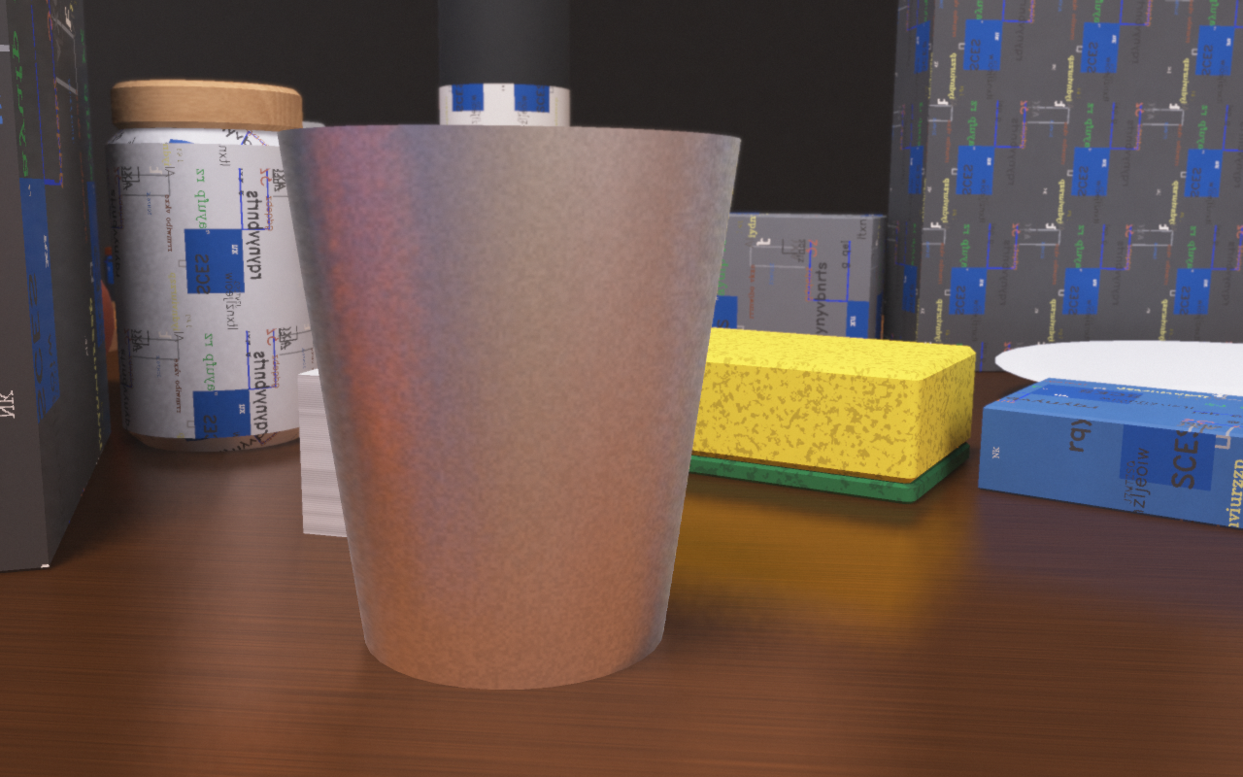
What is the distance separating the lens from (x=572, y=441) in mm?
195

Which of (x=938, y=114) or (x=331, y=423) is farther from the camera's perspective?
(x=938, y=114)

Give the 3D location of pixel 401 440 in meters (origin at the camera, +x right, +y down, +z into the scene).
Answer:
(-0.038, 0.009, 0.197)

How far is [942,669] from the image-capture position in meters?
0.218

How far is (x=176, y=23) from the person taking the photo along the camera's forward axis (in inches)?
140.80

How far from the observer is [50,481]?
10.87 inches

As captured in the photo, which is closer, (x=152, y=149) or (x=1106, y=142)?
(x=152, y=149)

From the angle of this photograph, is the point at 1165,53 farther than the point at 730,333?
Yes

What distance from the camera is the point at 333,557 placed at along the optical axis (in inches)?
11.03

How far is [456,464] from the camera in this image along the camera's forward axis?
0.195 m

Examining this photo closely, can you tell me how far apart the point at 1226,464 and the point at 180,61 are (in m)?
3.780

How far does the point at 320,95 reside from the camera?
12.531 ft

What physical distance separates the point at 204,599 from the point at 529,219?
0.126 meters

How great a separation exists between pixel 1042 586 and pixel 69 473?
0.822 ft

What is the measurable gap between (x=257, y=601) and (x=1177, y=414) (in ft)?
0.851

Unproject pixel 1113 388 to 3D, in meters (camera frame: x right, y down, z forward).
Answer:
(0.163, 0.000, 0.381)

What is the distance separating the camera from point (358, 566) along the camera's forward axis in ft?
0.712

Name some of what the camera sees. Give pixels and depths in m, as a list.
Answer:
- cup (510, 381): 0.190 m
- sponge (833, 413): 0.340 m
